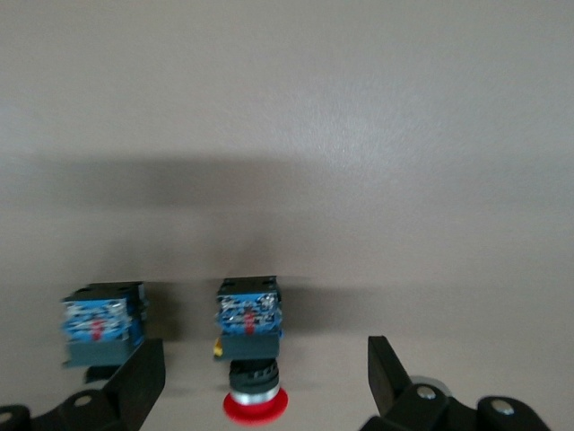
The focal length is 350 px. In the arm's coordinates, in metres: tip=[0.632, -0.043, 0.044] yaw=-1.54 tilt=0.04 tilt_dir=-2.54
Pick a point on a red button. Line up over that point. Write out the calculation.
Red button: at (250, 359)
Going straight down, the gripper lands at: (268, 317)
Gap right in the image ≈ -0.011 m
Gap up in the image ≈ -0.026 m
Image right, in the arm's axes = (cos(yaw), sin(yaw)) = (cos(-1.54), sin(-1.54)) = (0.031, -1.000)
Image up, in the arm's axes = (-sin(yaw), cos(yaw)) = (1.000, 0.031)
Move = gap right × image right + gap up × image up = -0.011 × (0.031, -1.000) + (-0.026) × (1.000, 0.031) = (-0.026, 0.010) m
New position = tip + move = (0.632, -0.043) + (-0.026, 0.010) = (0.606, -0.033) m
Distance to move = √((-0.026)² + 0.010²) = 0.028 m
Lined up already (within 0.02 m)? 0.028 ≥ 0.02, so no
